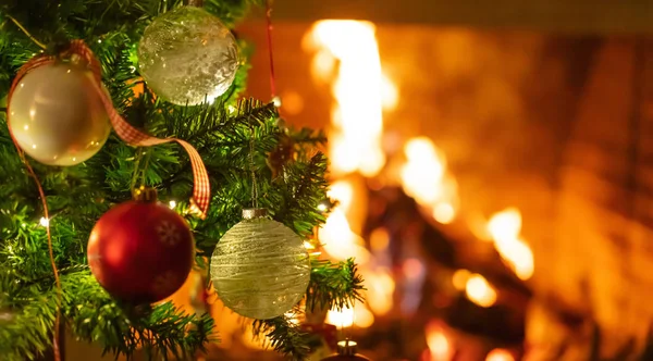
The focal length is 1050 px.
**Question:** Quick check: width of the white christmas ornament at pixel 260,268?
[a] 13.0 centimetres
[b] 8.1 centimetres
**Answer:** b

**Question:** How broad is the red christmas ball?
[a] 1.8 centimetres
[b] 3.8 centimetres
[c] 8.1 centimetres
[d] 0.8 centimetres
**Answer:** c

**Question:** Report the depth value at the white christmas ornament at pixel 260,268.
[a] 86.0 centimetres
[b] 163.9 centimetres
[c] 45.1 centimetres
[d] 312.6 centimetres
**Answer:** a

